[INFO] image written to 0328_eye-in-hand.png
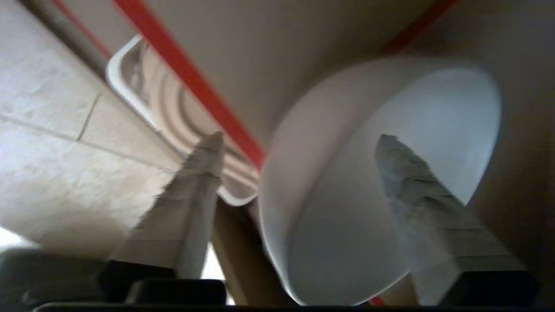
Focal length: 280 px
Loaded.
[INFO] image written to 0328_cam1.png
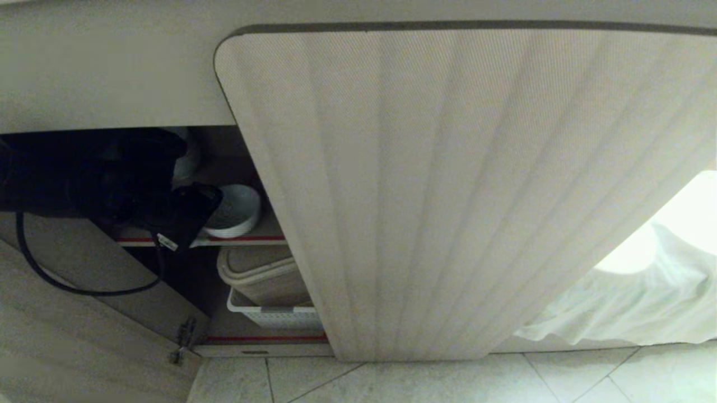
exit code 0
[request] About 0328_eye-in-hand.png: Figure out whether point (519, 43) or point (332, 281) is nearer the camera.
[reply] point (332, 281)
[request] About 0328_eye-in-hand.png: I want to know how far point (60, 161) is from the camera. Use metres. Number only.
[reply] 0.548
